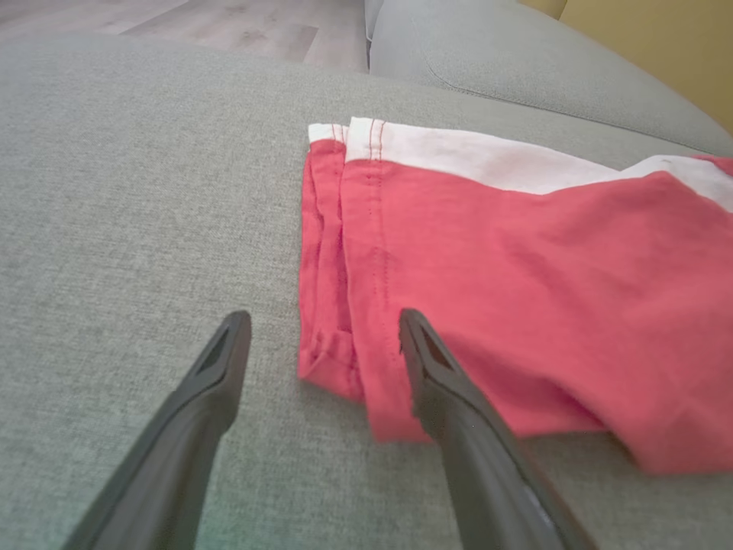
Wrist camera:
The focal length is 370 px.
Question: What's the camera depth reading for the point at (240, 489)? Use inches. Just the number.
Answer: 3.5

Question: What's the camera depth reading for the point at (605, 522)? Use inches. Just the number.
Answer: 4.2

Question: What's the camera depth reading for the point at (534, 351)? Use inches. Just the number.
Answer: 4.6

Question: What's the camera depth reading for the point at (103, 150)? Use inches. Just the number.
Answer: 6.4

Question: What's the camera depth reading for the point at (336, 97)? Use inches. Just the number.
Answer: 10.3

